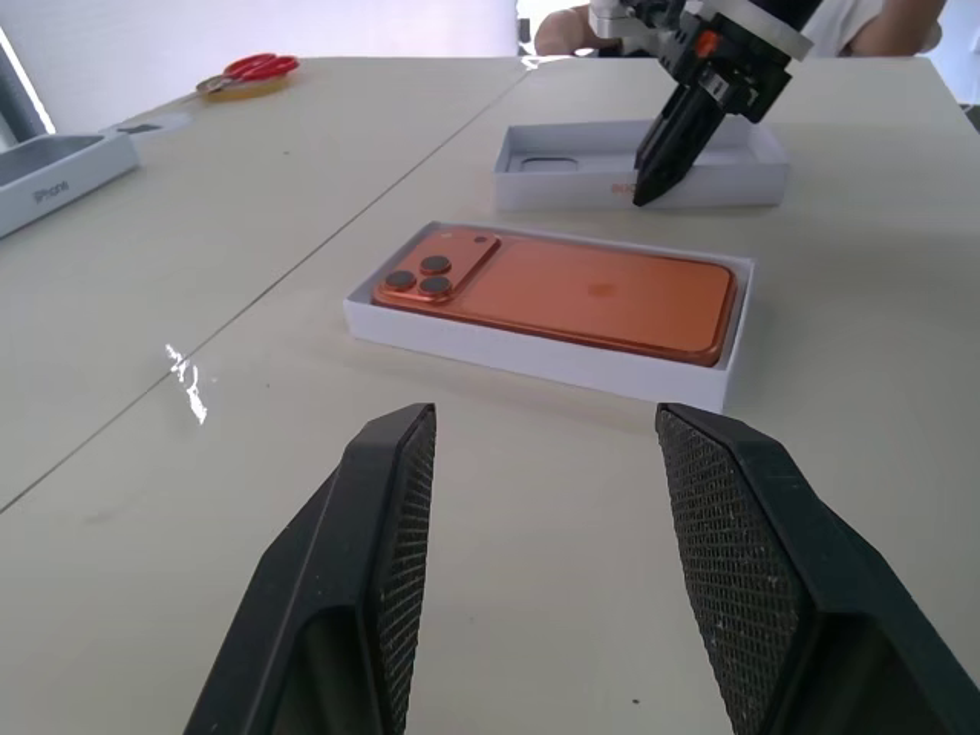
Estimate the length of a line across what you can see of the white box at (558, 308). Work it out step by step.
True size ~ 17.7 cm
Edges: (366, 279), (741, 336)
Size in the image = sqrt((741 - 366)**2 + (336 - 279)**2) = 379 px
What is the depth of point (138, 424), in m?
0.259
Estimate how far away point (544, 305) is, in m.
0.265
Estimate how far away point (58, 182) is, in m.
0.467
